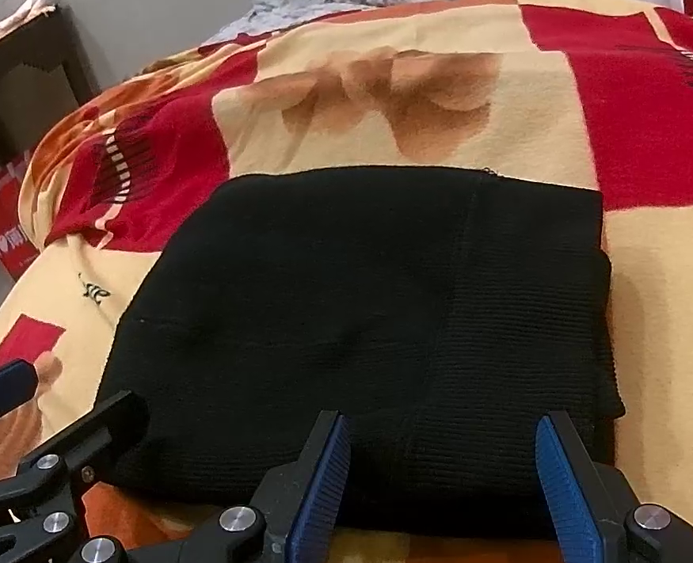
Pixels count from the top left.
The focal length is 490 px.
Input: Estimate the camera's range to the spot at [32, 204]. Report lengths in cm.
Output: 54.3
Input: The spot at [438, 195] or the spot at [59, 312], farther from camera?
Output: spot at [59, 312]
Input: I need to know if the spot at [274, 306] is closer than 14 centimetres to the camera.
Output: no
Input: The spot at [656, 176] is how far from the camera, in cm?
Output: 20.2
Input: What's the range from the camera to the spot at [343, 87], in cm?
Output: 29.7
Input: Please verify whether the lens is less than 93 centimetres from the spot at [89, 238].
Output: yes
